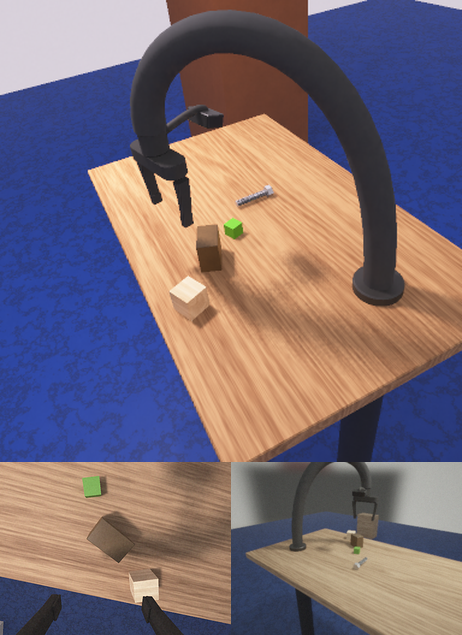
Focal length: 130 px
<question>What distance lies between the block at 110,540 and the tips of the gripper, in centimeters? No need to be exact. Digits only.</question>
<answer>10</answer>
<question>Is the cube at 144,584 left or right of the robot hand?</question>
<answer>right</answer>
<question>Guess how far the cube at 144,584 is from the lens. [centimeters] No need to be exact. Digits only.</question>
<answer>26</answer>
